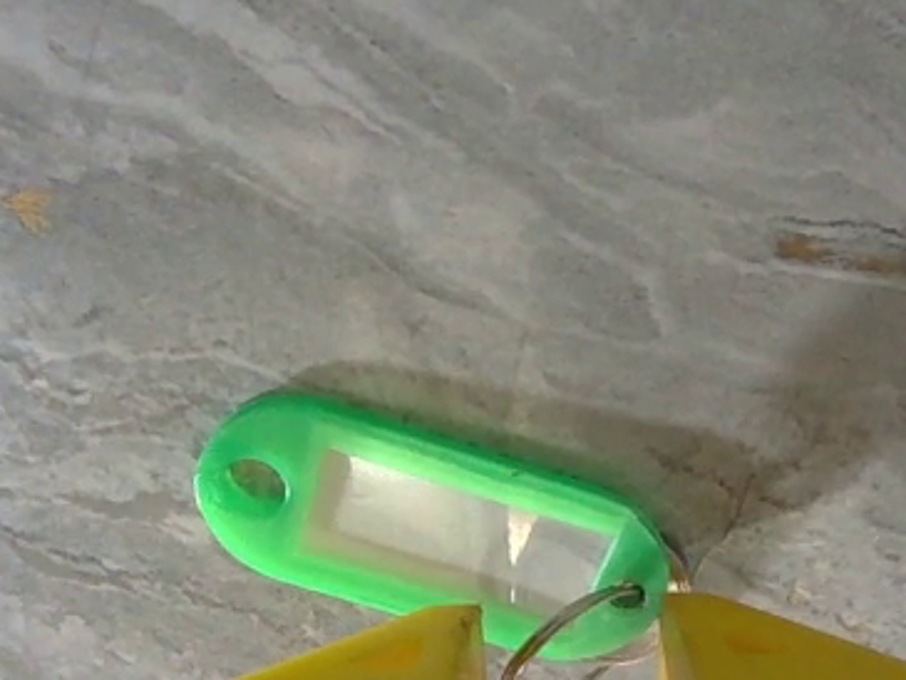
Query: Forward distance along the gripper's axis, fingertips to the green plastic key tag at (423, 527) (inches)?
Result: 0.3
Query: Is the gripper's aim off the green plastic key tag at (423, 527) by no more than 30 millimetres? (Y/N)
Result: Y
